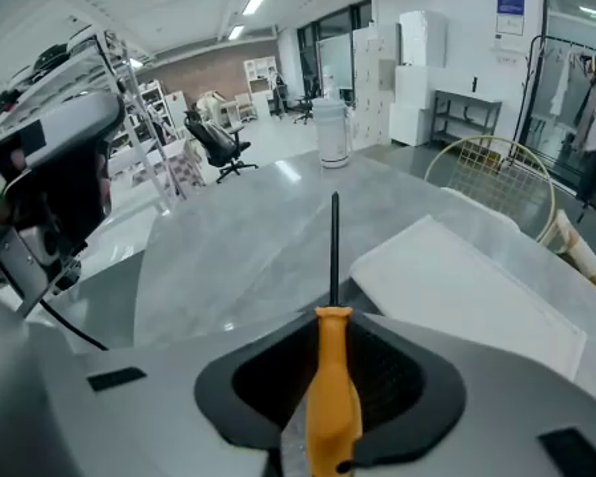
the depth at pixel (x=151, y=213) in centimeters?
218
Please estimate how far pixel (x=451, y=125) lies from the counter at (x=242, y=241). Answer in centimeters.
285
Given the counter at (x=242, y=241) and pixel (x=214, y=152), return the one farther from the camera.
pixel (x=214, y=152)
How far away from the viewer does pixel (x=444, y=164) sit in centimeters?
172
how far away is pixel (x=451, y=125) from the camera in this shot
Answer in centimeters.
183
